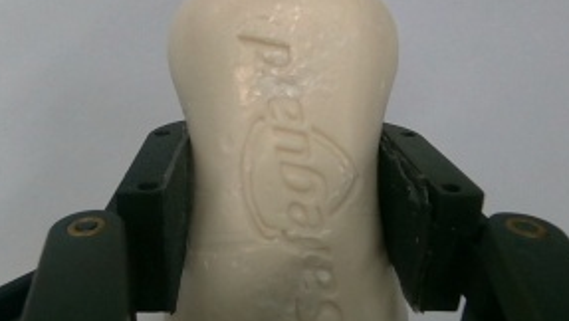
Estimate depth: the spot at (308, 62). about 7.7 cm
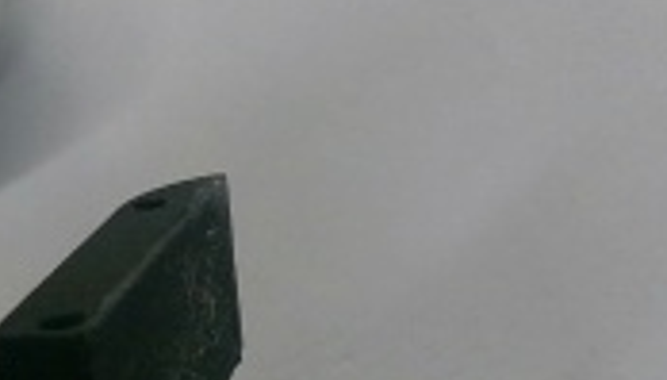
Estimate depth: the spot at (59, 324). about 7.9 cm
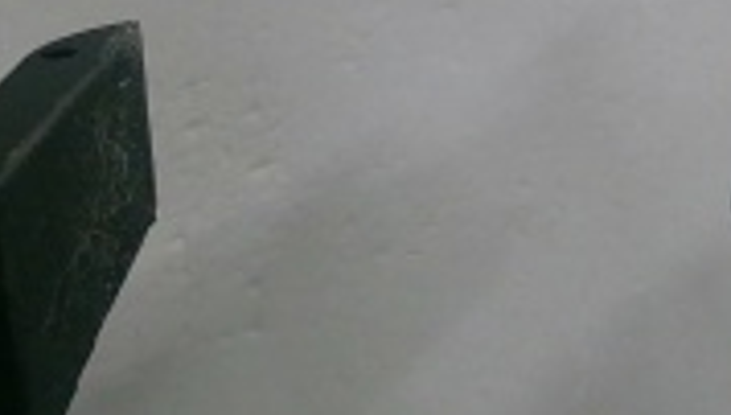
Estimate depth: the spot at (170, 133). about 13.6 cm
